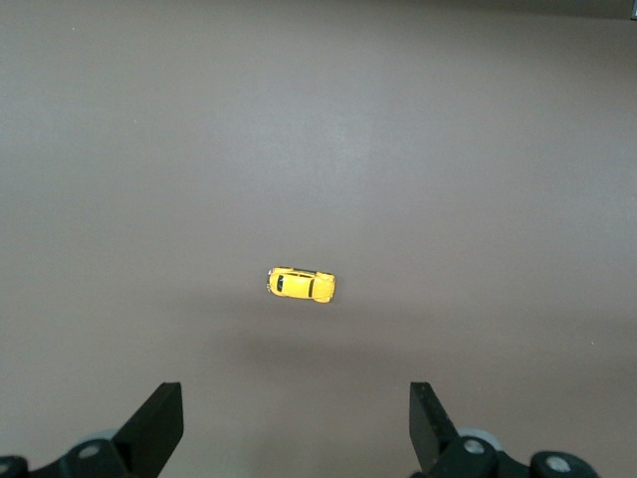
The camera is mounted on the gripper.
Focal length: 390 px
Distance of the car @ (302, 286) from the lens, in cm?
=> 60.6
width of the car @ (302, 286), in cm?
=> 4.4
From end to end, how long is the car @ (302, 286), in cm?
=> 10.7
